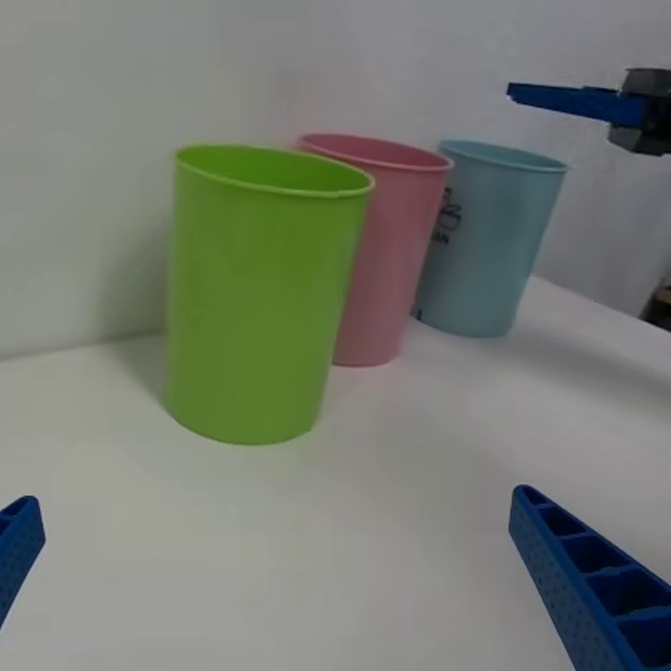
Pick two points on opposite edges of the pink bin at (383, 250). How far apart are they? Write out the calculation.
Physical size ≈ 20.8 cm
Edges: (369, 138), (404, 331)
Size in pixels = √((404 − 369)² + (331 − 138)²) = 196 px
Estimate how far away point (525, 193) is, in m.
0.672
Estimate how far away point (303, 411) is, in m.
0.518
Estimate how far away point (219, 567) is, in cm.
39.2
